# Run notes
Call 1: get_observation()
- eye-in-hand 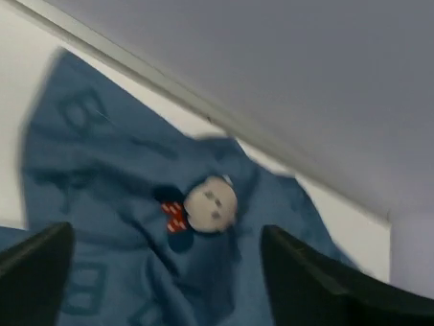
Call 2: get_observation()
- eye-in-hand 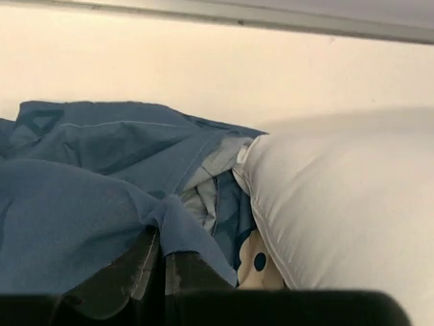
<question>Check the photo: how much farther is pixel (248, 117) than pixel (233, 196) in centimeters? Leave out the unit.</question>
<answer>8.4</answer>
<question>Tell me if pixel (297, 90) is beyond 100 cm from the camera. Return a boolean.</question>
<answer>false</answer>
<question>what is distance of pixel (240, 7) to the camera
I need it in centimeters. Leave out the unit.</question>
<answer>51.5</answer>
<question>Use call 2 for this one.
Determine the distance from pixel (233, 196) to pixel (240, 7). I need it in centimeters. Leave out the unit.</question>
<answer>26.9</answer>
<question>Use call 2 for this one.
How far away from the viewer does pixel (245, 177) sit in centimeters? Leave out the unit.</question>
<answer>39.0</answer>
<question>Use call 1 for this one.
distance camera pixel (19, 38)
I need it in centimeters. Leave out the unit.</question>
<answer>38.2</answer>
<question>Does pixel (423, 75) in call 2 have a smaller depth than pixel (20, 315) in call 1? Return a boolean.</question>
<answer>false</answer>
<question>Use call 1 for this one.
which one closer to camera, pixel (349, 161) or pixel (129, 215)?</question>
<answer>pixel (129, 215)</answer>
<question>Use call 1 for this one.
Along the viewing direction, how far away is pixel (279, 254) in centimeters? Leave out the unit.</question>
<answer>12.9</answer>
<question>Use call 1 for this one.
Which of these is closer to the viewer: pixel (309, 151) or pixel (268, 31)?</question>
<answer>pixel (268, 31)</answer>
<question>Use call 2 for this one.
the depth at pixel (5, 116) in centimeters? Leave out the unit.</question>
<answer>39.4</answer>
